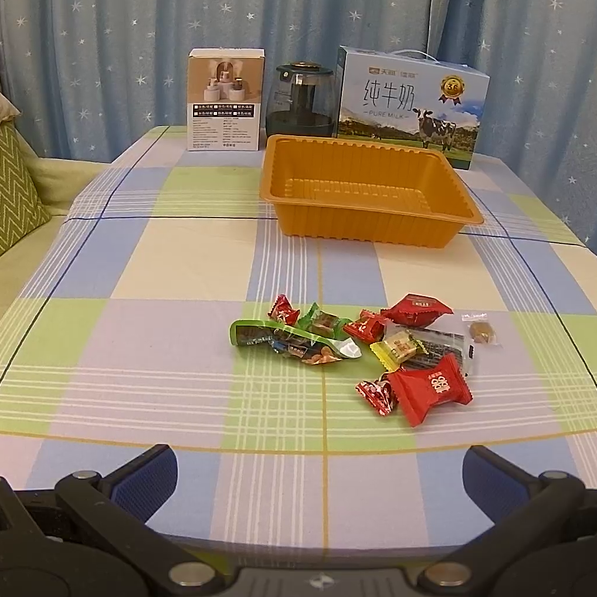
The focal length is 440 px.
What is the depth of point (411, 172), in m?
0.646
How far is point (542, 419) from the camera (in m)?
0.365
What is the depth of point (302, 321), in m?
0.411
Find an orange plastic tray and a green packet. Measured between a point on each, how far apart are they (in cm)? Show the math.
Orange plastic tray: pixel (326, 186), depth ≈ 64.1 cm
Green packet: pixel (245, 332), depth ≈ 36.7 cm
Offset across the image ≈ 24.0 cm
Depth offset = 64.1 − 36.7 = 27.4 cm
Total distance = √(offset across the image² + depth offset²) = √(24.0² + 27.4²) = 36.4 cm
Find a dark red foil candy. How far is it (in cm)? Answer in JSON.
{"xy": [418, 390], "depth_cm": 34.7}
